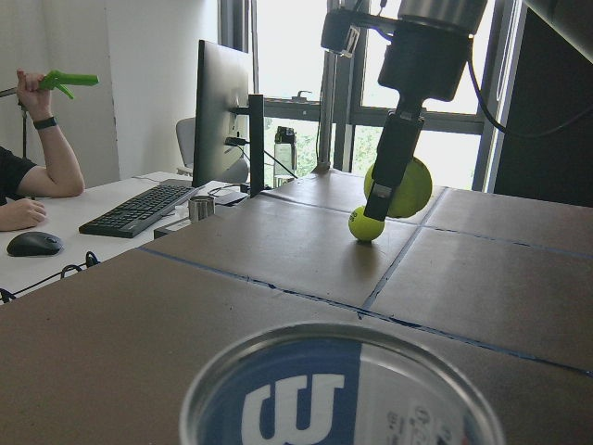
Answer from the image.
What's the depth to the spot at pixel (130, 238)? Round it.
Close to 1.02 metres.
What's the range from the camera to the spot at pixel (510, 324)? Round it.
The depth is 0.55 metres.
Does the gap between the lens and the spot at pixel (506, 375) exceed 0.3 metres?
Yes
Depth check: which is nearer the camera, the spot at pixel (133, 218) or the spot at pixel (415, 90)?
The spot at pixel (415, 90), by the look of it.
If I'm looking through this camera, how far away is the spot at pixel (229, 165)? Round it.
It's about 1.21 metres away.
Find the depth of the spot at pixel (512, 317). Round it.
0.56 metres.
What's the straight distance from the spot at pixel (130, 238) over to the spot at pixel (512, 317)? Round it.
I get 0.82 metres.
